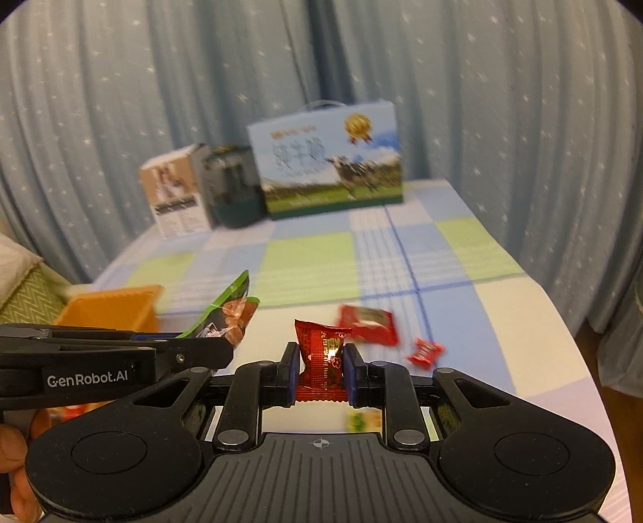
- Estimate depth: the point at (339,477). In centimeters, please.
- From where the picture was taken, the point at (339,477) is about 4.6 cm away.
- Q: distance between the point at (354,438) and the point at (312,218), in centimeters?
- From the point at (354,438) to the point at (312,218) it is 55.5 cm.
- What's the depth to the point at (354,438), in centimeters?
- Looking through the camera, the point at (354,438) is about 5.7 cm away.
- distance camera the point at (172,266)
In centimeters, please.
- Along the camera's viewing axis, the point at (172,266) is 53.9 cm out.
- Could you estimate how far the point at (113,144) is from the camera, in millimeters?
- The point at (113,144) is at a depth of 721 mm.
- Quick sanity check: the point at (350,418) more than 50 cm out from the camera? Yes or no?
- no
